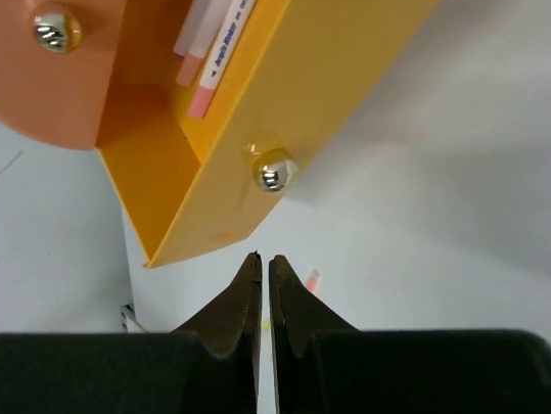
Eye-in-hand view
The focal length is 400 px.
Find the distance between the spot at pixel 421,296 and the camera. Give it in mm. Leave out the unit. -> 313
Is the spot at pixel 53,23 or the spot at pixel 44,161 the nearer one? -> spot at pixel 53,23
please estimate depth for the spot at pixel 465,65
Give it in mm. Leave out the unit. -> 253
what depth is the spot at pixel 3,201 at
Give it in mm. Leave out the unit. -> 717
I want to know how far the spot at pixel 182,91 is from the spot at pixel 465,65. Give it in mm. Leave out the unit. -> 207
